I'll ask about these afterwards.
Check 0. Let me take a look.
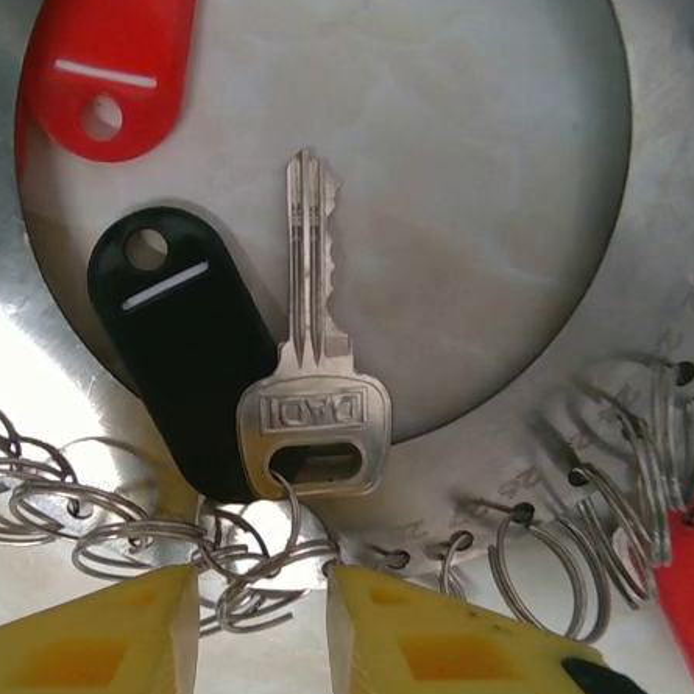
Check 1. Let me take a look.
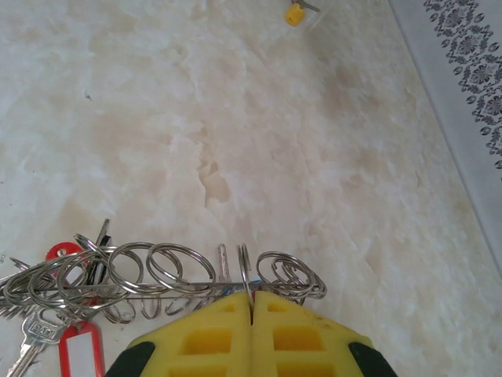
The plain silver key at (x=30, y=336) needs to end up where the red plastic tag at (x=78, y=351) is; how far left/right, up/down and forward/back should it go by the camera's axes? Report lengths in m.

0.025 right, 0.013 down and 0.008 forward

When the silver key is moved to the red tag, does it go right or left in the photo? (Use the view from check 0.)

left

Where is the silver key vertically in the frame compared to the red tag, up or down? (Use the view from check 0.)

down

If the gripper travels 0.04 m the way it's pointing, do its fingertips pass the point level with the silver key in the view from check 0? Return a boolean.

true

